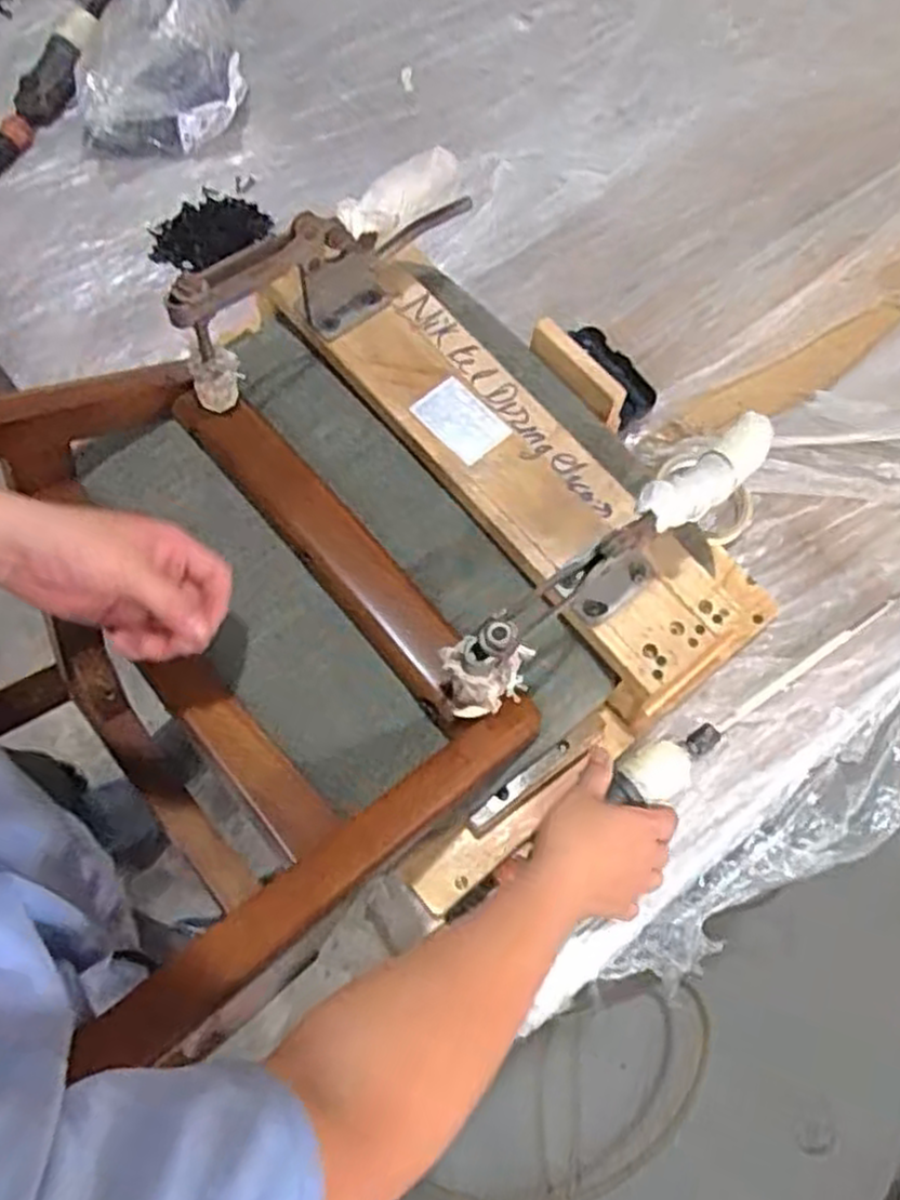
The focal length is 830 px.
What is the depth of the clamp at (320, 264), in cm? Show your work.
Endpoints: (193, 349), (473, 204)
True size ≈ 24.5 cm
Apparent size = √((473 - 193)² + (349 - 204)²) = 315 px
Distance = focal length · true size / apparent size = 830 · 24.5 / 315 = 64.6 cm
